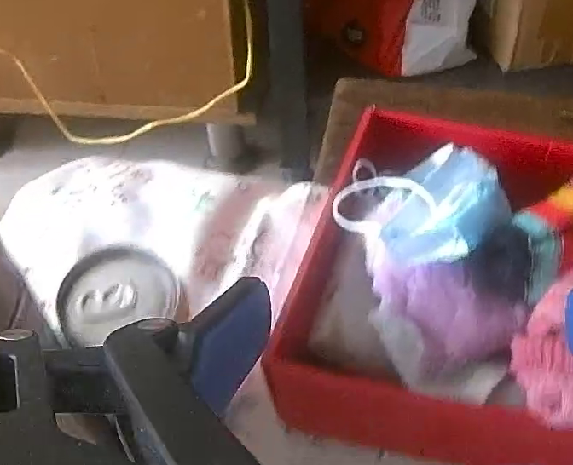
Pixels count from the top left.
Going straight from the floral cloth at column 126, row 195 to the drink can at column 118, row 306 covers 19.6 cm.
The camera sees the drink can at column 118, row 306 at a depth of 24.2 cm.
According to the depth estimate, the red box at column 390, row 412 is 26.9 cm from the camera.
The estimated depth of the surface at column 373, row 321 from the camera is 30.3 cm.
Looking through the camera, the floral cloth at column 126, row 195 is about 42.6 cm away.
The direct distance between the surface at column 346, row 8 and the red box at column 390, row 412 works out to 52.7 cm.
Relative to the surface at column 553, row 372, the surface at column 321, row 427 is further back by 8.2 cm.
